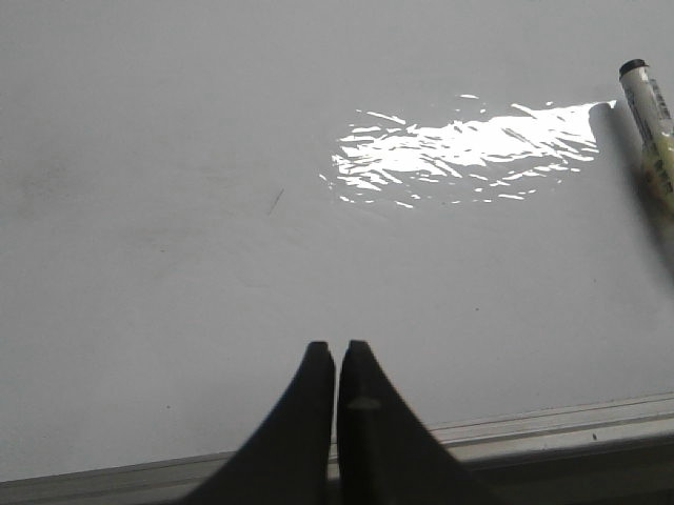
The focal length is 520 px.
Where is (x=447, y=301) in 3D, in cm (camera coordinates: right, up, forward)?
(5.4, -3.5, 25.7)

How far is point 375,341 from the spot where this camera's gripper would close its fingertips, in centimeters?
13.7

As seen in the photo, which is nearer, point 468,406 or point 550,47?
point 468,406

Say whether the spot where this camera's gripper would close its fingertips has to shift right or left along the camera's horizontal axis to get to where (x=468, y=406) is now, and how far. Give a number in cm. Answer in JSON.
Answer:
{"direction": "right", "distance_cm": 6.0}

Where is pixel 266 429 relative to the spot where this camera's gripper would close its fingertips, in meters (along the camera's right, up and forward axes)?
(-0.010, 0.004, -0.039)

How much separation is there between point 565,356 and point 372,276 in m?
0.097

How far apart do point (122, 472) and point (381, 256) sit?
154 mm

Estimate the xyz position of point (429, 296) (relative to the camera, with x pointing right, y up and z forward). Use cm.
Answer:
(4.5, -3.2, 25.8)

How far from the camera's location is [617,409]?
0.768 feet

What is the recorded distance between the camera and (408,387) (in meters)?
0.242

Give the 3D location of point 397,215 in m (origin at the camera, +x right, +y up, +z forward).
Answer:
(0.032, 0.009, 0.277)

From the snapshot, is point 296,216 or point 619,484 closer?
point 619,484

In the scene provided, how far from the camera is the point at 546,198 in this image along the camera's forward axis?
0.912 ft

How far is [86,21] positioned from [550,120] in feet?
0.926

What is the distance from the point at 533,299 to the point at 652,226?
0.077 m

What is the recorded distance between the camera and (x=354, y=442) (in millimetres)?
80

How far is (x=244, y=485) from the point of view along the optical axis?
2.50 inches

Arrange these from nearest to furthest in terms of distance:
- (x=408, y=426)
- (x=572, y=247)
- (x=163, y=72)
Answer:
(x=408, y=426) < (x=572, y=247) < (x=163, y=72)

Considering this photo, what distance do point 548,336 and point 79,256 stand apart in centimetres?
23.6

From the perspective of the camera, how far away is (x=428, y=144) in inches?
11.56

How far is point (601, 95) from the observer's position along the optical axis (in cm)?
30.1

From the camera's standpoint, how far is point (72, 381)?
24.5 cm

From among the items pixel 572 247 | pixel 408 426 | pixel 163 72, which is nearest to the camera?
pixel 408 426

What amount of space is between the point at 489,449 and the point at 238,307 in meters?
0.133

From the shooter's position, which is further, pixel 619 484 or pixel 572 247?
pixel 572 247

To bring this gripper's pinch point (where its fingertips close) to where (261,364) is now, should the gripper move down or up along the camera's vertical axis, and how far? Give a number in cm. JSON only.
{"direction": "down", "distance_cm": 3.0}

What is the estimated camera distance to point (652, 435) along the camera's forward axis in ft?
0.750
